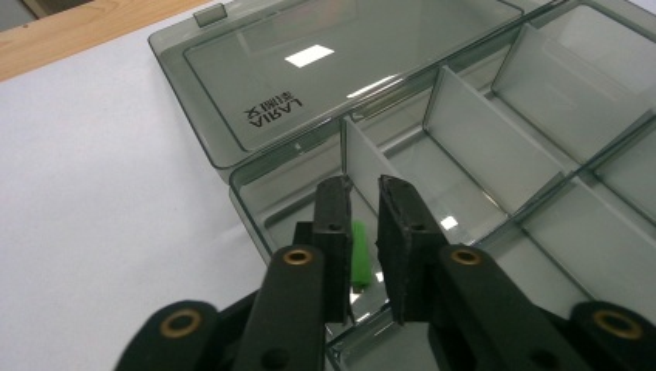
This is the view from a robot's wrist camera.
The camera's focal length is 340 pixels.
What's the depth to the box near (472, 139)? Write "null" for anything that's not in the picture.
Roughly 14.3 cm.
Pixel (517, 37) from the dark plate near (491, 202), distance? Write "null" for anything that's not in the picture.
null
